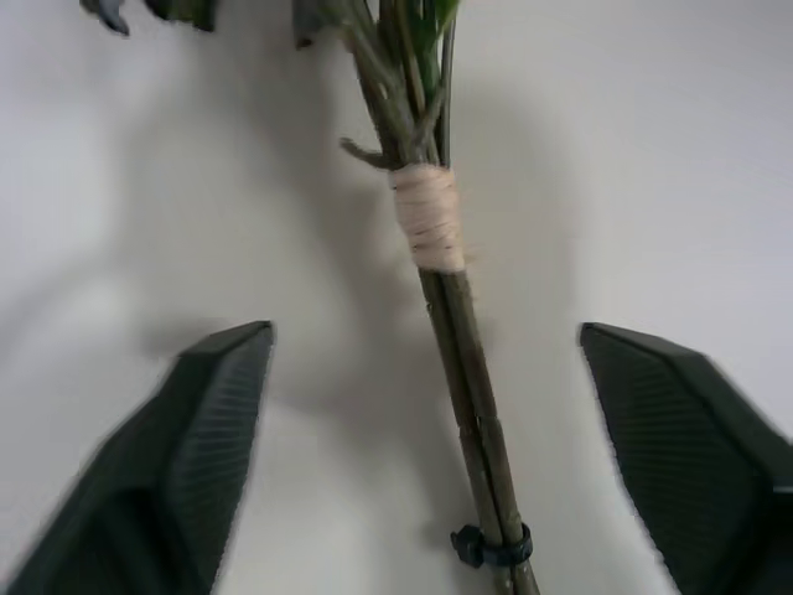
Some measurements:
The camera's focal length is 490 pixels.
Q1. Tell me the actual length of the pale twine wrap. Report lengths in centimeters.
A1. I'd put the pale twine wrap at 2 centimetres.

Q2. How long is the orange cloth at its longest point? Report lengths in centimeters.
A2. This photo doesn't show any orange cloth.

